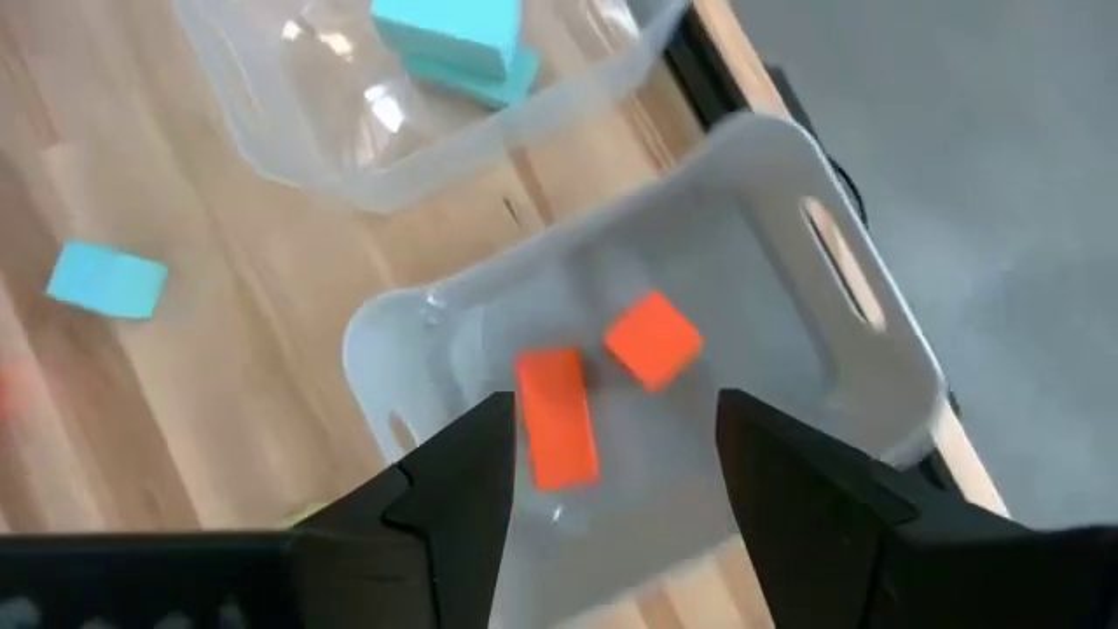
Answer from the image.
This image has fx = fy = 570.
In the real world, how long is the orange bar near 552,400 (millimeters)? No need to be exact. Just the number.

62

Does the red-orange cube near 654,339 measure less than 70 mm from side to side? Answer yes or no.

Yes.

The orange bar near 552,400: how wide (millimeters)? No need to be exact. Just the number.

28

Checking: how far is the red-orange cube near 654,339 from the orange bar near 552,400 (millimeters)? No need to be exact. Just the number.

59

